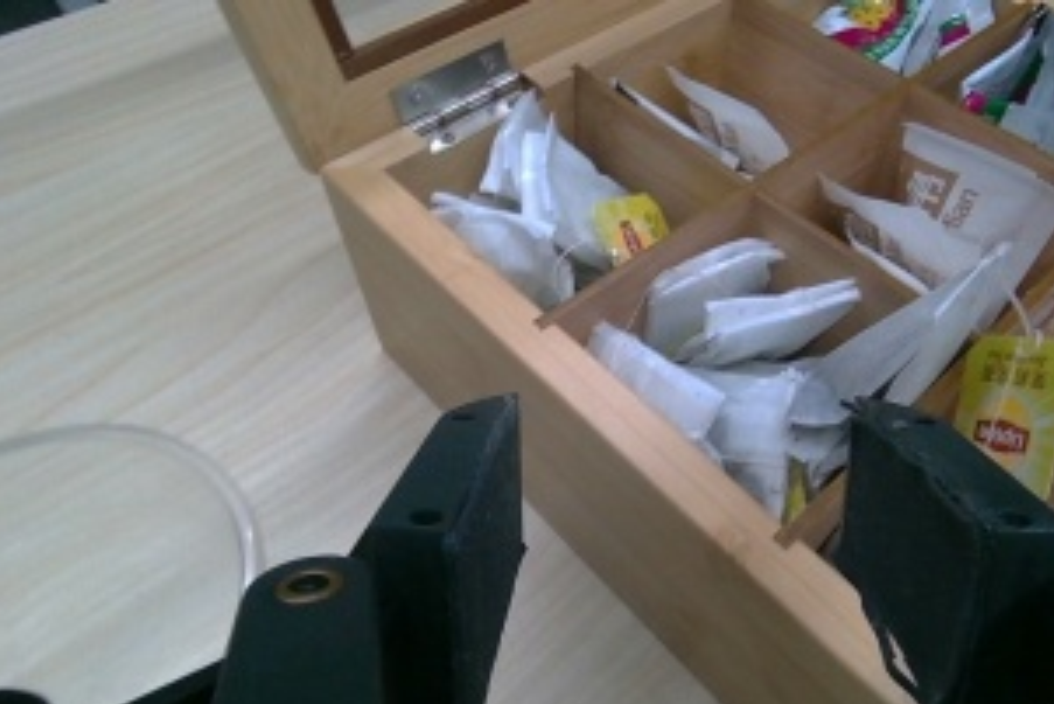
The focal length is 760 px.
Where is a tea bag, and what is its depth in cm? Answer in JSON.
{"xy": [761, 323], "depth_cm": 17.6}
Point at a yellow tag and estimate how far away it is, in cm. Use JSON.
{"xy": [1017, 369], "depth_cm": 14.8}
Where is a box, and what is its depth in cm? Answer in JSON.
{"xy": [723, 579], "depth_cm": 14.9}
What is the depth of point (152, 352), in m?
0.255
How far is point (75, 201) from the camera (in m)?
0.295
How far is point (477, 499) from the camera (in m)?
0.080
